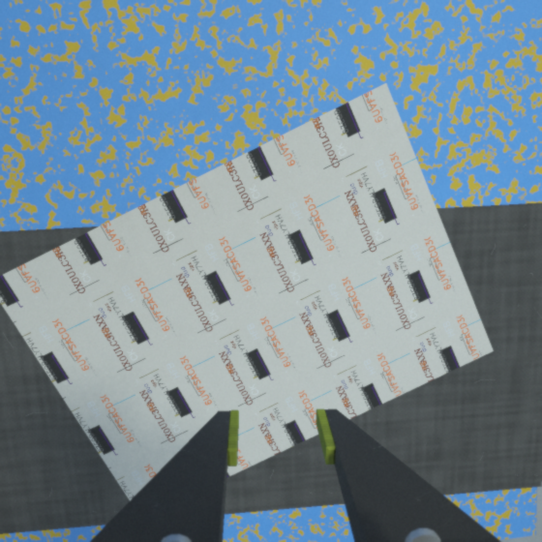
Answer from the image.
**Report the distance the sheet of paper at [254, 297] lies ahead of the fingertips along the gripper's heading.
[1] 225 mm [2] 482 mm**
[1] 225 mm

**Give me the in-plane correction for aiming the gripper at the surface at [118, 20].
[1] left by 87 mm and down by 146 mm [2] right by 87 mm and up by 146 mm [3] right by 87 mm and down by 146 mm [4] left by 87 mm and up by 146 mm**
[4] left by 87 mm and up by 146 mm

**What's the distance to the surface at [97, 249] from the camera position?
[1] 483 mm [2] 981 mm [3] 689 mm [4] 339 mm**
[4] 339 mm

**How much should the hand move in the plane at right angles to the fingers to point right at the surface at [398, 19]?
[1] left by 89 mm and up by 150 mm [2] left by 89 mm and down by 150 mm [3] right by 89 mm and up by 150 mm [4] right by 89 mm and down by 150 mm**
[3] right by 89 mm and up by 150 mm

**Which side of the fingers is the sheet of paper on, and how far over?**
Left by 5 mm

